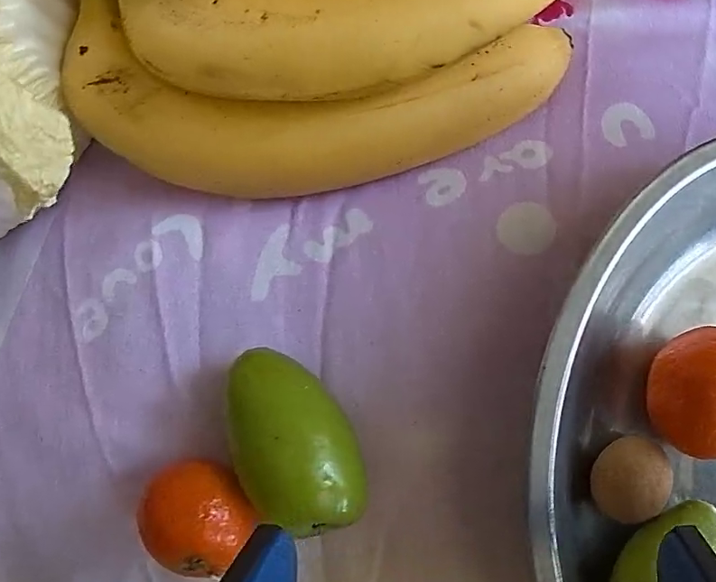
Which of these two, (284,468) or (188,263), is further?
(188,263)

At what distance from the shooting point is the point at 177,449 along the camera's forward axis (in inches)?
6.71

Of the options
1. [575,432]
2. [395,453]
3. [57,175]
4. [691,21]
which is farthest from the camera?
[691,21]

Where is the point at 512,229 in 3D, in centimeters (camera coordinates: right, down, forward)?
(4.9, -2.1, 17.4)

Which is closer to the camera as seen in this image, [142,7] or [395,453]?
[142,7]

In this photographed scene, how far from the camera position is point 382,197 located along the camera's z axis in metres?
0.185

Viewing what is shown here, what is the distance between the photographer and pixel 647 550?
0.128 meters

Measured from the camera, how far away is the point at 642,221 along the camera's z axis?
0.140m

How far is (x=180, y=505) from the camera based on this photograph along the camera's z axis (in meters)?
0.142

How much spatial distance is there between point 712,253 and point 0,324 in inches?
10.56

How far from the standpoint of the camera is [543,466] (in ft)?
0.425

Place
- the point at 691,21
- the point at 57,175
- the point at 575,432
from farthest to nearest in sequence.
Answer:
the point at 691,21
the point at 575,432
the point at 57,175

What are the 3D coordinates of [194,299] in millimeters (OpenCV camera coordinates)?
(-55, 1, 181)

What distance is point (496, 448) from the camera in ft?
0.526

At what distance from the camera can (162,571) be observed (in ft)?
0.536

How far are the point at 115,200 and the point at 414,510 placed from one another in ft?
0.498

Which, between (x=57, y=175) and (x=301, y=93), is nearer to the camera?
(x=57, y=175)

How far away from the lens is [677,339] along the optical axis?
0.146m

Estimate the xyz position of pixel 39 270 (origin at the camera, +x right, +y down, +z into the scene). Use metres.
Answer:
(-0.125, -0.013, 0.191)

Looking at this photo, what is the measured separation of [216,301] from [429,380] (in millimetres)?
75

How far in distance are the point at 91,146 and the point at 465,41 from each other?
0.480 ft

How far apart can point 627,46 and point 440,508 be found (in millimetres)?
190

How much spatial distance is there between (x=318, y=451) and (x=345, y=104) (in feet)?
0.334
